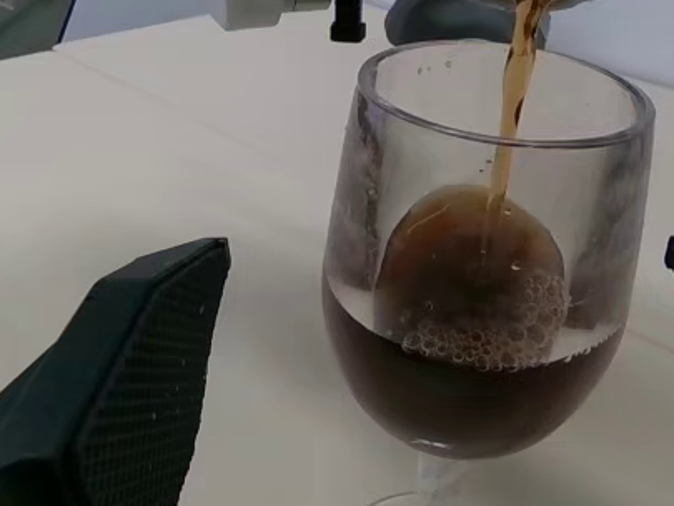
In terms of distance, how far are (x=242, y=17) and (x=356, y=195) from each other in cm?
6.6

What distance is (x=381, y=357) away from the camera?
0.143m

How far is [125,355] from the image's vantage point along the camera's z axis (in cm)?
6.9

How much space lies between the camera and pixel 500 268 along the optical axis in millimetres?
131

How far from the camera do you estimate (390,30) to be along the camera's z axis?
623 mm

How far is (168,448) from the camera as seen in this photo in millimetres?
81

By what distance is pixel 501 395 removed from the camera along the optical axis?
13.8cm

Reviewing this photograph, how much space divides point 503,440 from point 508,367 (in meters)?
0.020

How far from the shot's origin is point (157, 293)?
3.05 inches

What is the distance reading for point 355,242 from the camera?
14.5cm

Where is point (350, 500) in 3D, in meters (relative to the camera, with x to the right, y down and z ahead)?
(0.005, 0.090, 0.248)

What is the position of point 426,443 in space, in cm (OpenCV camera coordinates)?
(2.0, 4.2, 14.9)

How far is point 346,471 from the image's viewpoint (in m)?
0.256

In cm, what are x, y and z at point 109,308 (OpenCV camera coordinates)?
(-2.5, 0.6, 7.5)

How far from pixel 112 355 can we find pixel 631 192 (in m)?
0.115
